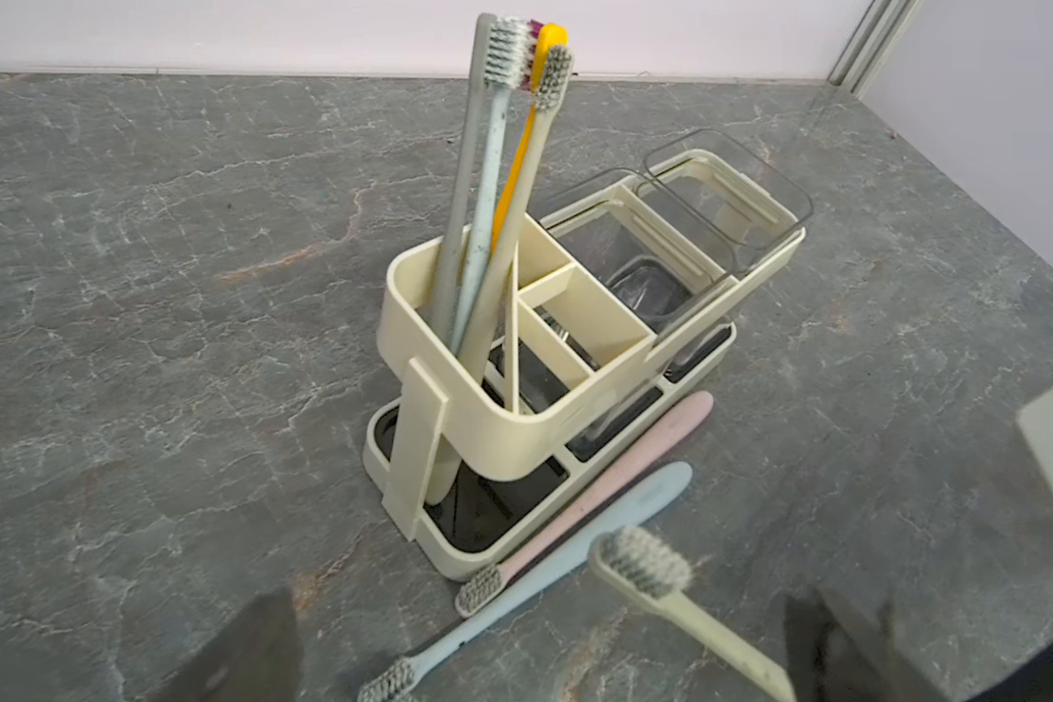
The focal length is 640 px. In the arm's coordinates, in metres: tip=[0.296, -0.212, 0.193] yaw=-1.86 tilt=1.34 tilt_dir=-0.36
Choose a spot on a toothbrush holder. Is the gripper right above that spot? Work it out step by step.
Toothbrush holder: at (413, 446)
Spot straight below the gripper: below the picture
Error right in the picture ≈ -0.016 m
Error up in the picture ≈ 0.104 m
Picture right, in the arm's axes = (cos(yaw), sin(yaw)) = (cos(-1.86), sin(-1.86)) = (-0.285, -0.958)
Picture up, in the arm's axes = (-sin(yaw), cos(yaw)) = (0.958, -0.285)
Move = error right · picture right + error up · picture up = -0.016 · (-0.285, -0.958) + 0.104 · (0.958, -0.285) = (0.104, -0.014) m
New position = tip + move = (0.296, -0.212) + (0.104, -0.014) = (0.400, -0.226) m
Distance to move = √(0.104² + (-0.014)²) = 0.105 m
Lined up (within 0.02 m)? 0.105 ≥ 0.02, so no
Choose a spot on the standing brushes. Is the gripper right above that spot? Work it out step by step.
Standing brushes: at (490, 168)
Spot straight below the gripper: below the picture
Error right in the picture ≈ -0.008 m
Error up in the picture ≈ 0.166 m
Picture right, in the arm's axes = (cos(yaw), sin(yaw)) = (cos(-1.86), sin(-1.86)) = (-0.285, -0.958)
Picture up, in the arm's axes = (-sin(yaw), cos(yaw)) = (0.958, -0.285)
Move = error right · picture right + error up · picture up = -0.008 · (-0.285, -0.958) + 0.166 · (0.958, -0.285) = (0.161, -0.040) m
New position = tip + move = (0.296, -0.212) + (0.161, -0.040) = (0.457, -0.252) m
Distance to move = √(0.161² + (-0.040)²) = 0.166 m
Lined up (within 0.02 m)? 0.166 ≥ 0.02, so no
